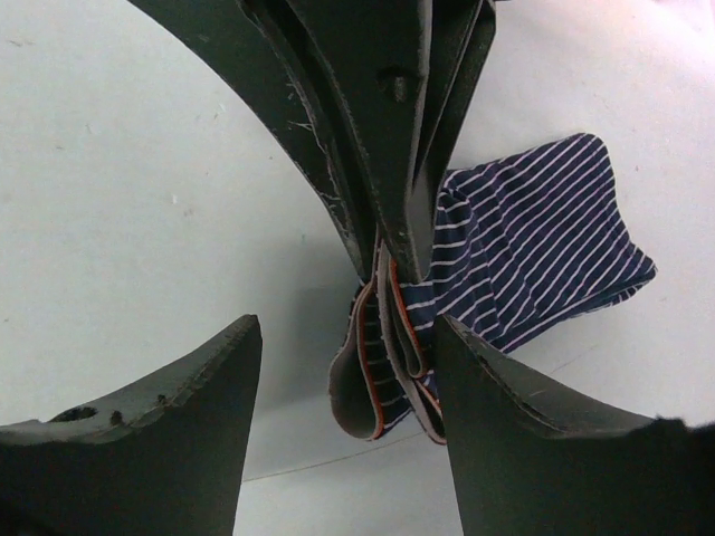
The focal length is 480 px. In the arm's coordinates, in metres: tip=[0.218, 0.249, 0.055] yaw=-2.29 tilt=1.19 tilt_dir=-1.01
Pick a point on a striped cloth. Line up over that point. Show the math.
Striped cloth: pixel (528, 240)
Where the gripper would land: (280, 334)
Gap right in the image ≈ 0.127 m
Gap up in the image ≈ 0.053 m
Image right, in the arm's axes = (cos(yaw), sin(yaw)) = (cos(-2.29), sin(-2.29)) = (-0.659, -0.752)
Image up, in the arm's axes = (-sin(yaw), cos(yaw)) = (0.752, -0.659)
Move = gap right · image right + gap up · image up = 0.127 · (-0.659, -0.752) + 0.053 · (0.752, -0.659) = (-0.044, -0.130) m
Goal = tip + move = (0.218, 0.249) + (-0.044, -0.130) = (0.174, 0.119) m
Length of the move = √((-0.044)² + (-0.130)²) = 0.137 m
Lined up before the move (within 0.02 m)? 0.137 ≥ 0.02, so no
